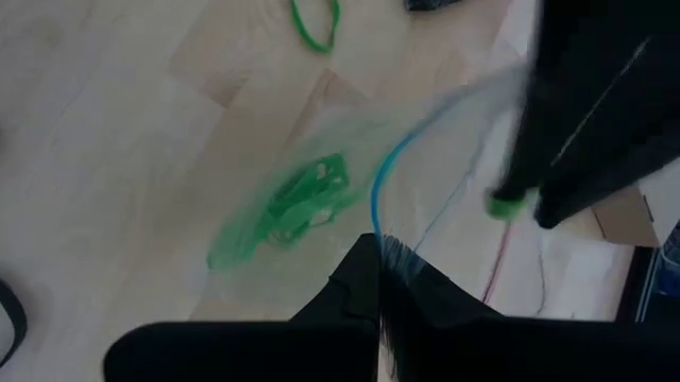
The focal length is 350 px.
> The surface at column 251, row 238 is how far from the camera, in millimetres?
230 millimetres
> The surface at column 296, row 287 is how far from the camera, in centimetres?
24.4 centimetres
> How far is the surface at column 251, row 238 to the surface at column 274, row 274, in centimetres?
3.0 centimetres
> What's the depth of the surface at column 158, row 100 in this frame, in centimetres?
20.6 centimetres
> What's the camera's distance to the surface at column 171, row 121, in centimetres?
20.9 centimetres
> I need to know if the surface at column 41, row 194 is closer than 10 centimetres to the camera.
nope
